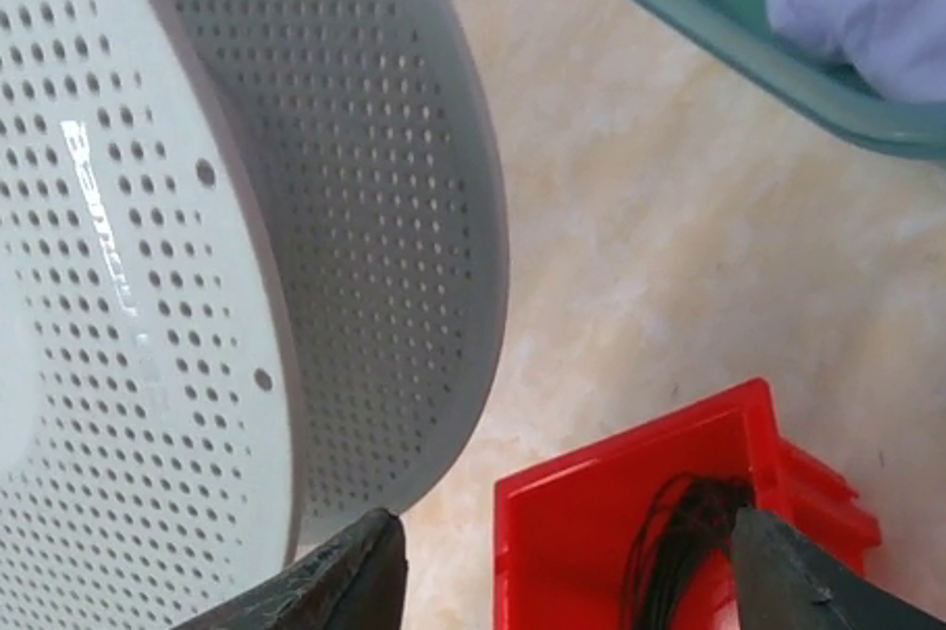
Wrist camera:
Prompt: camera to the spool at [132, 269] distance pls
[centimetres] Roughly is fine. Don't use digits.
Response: Thirteen centimetres

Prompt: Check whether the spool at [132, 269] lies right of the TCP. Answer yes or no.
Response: No

